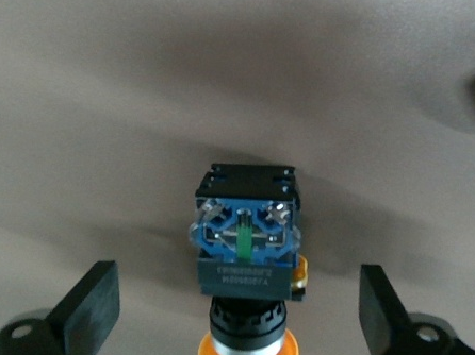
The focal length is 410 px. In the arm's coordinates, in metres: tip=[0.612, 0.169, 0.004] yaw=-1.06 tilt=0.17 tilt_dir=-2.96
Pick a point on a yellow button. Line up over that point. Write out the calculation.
Yellow button: at (247, 291)
Going straight down, the gripper lands at: (242, 273)
Gap right in the image ~ 0.004 m
Gap up in the image ~ 0.008 m (as if seen from straight overhead; perspective puts the point's pixel below the landing spot)
Image right, in the arm's axes = (cos(yaw), sin(yaw)) = (cos(-1.06), sin(-1.06)) = (0.489, -0.872)
Image up, in the arm's axes = (-sin(yaw), cos(yaw)) = (0.872, 0.489)
Move = gap right * image right + gap up * image up = 0.004 * (0.489, -0.872) + 0.008 * (0.872, 0.489) = (0.009, 0.000) m
New position = tip + move = (0.612, 0.169) + (0.009, 0.000) = (0.621, 0.169) m
Length of the move = sqrt(0.009**2 + 0.000**2) = 0.009 m
Lined up already (within 0.02 m)? 0.009 < 0.02, so yes
